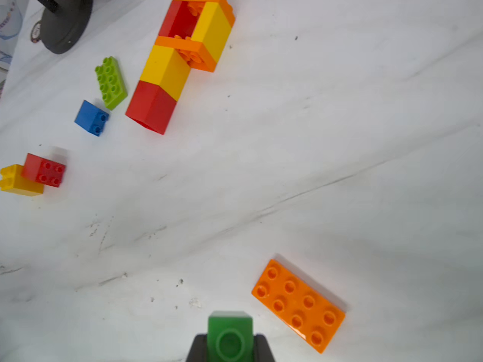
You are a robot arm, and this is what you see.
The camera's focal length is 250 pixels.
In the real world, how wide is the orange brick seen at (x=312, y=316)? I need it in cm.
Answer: Around 3.2 centimetres, I'd say.
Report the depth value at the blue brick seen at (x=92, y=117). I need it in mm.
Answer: 322 millimetres.
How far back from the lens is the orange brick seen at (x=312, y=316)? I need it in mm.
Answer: It's roughly 188 millimetres from the lens.
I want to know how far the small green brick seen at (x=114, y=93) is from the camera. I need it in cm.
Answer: Around 32.1 centimetres.
